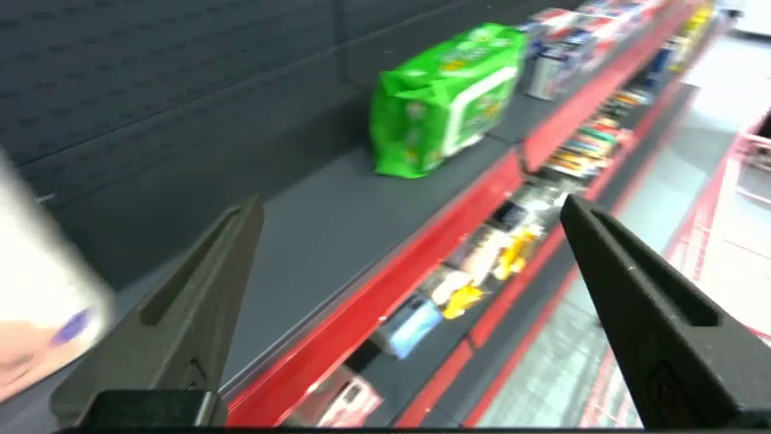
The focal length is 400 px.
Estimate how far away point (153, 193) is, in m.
0.418
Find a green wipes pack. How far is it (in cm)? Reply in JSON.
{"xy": [442, 97], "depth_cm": 36.2}
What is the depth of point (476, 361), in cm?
111.2
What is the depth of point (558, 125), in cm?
53.0
